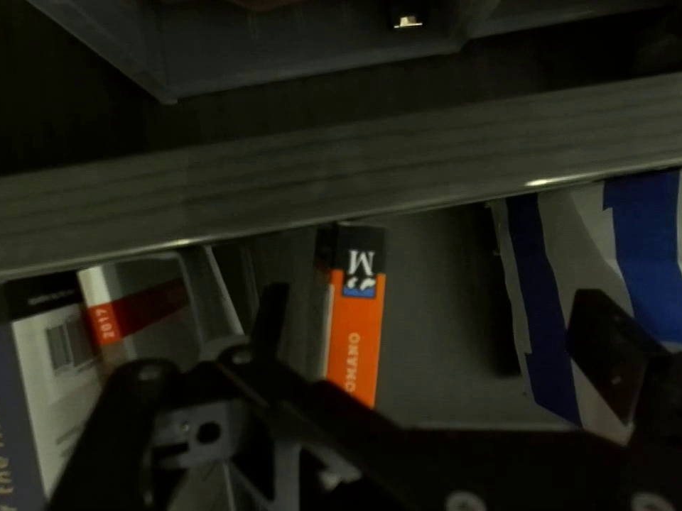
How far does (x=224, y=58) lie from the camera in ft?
1.593

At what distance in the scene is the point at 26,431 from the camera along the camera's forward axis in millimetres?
149

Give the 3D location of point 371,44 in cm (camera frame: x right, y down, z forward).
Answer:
(2.9, -20.5, 50.7)

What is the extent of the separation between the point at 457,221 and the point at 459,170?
1.205ft

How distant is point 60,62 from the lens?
308 millimetres

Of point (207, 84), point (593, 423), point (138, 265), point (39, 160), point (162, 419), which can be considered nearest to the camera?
point (162, 419)

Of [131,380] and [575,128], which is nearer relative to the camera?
[131,380]

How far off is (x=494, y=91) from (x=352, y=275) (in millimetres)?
432

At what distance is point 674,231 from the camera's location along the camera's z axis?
277 millimetres

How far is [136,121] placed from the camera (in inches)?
18.00

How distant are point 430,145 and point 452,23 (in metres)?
0.402

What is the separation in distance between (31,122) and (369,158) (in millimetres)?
205

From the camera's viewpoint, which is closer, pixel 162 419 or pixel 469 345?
pixel 162 419

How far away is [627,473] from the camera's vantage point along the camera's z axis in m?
0.076

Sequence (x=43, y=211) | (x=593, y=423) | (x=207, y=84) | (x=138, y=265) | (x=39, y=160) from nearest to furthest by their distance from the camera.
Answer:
1. (x=43, y=211)
2. (x=138, y=265)
3. (x=39, y=160)
4. (x=593, y=423)
5. (x=207, y=84)

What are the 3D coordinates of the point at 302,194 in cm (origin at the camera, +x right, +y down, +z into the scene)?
(-1.0, -1.6, 13.9)

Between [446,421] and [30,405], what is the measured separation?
1.390ft

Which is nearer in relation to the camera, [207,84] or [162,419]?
[162,419]

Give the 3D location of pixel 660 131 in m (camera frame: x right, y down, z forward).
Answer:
(0.091, -0.035, 0.149)

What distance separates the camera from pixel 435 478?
0.074 meters

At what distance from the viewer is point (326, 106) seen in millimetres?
500

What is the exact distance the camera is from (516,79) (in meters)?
0.517

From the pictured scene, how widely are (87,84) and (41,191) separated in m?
0.254
